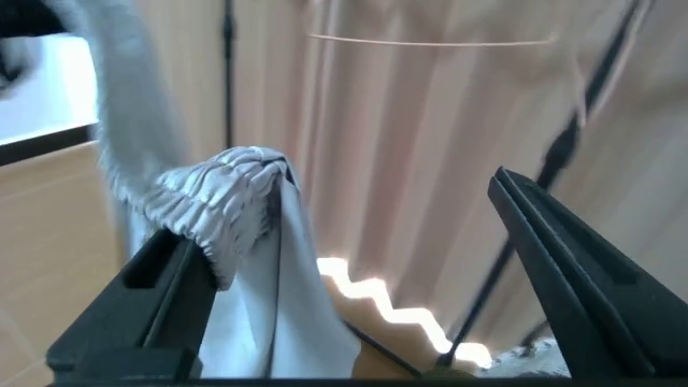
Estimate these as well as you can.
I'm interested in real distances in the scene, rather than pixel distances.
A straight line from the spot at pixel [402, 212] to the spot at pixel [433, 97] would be 36.0 centimetres long.
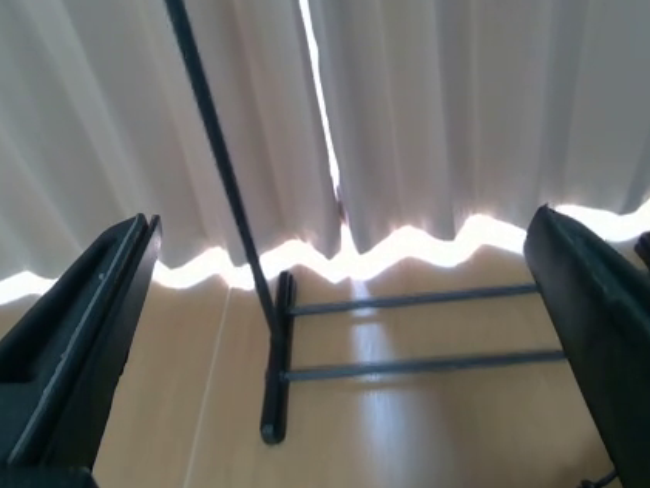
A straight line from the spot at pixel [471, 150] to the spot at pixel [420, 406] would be 52.9 centimetres long.
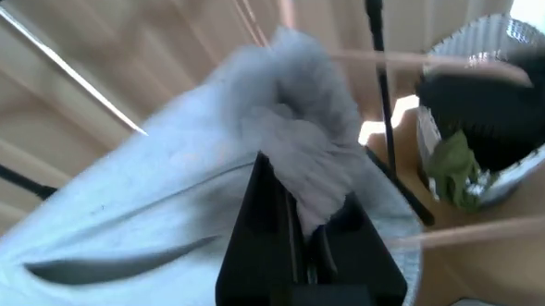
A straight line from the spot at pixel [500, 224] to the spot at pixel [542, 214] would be 12.2 centimetres long.
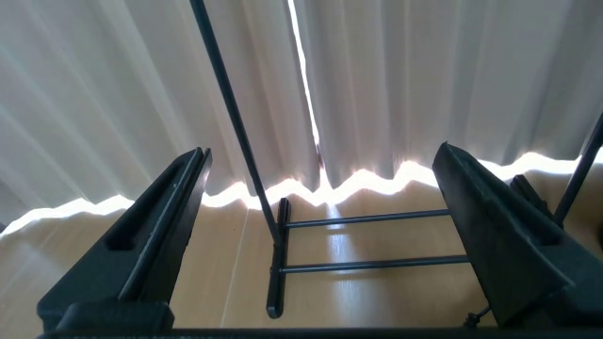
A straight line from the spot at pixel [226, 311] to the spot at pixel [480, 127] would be 95.0 centimetres long.
